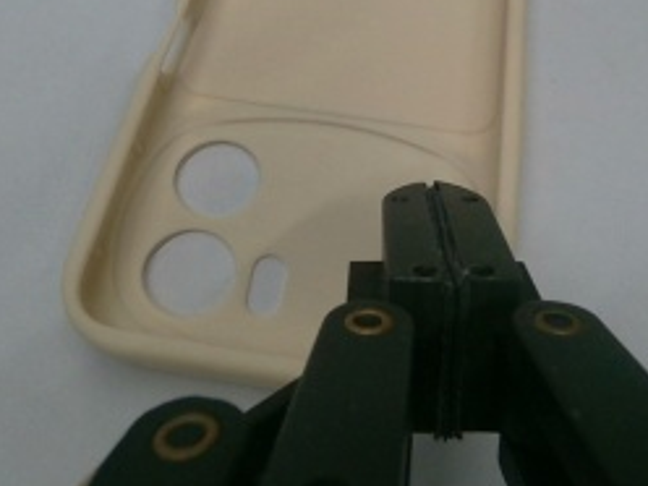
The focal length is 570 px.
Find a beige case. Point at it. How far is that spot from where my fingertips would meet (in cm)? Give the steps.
Where the fingertips would meet: pixel (420, 236), depth ≈ 11.4 cm
Beige case: pixel (335, 64), depth ≈ 13.7 cm
Ahead = object depth - fingertip depth = 13.7 - 11.4 = 2.3 cm
Right of the fingertips ≈ -1.8 cm
Down from the fingertips ≈ -4.0 cm
Straight-line distance = sqrt(ahead^2 + right^2 + down^2) = sqrt(2.3^2 + (-1.8)^2 + (-4.0)^2) = 5.0 cm
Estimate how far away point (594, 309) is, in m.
0.113
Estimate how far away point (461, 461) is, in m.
0.097
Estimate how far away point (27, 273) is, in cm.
11.5
